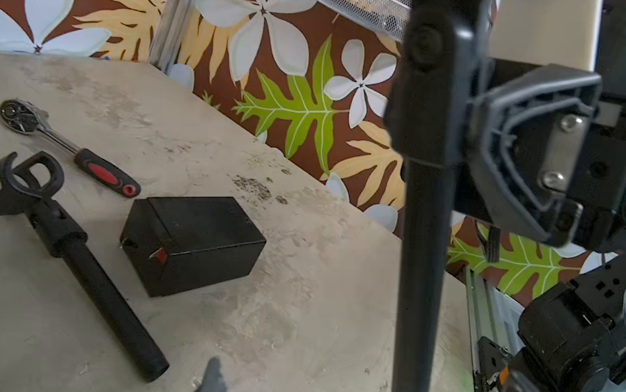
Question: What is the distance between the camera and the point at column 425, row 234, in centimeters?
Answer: 10.9 cm.

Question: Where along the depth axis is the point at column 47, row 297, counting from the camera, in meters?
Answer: 0.293 m.

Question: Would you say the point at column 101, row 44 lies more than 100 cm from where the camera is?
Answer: No.

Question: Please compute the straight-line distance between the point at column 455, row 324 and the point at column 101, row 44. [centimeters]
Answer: 72.9 cm.

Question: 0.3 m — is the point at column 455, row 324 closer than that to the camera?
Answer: No.

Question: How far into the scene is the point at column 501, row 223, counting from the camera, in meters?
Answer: 0.129 m.

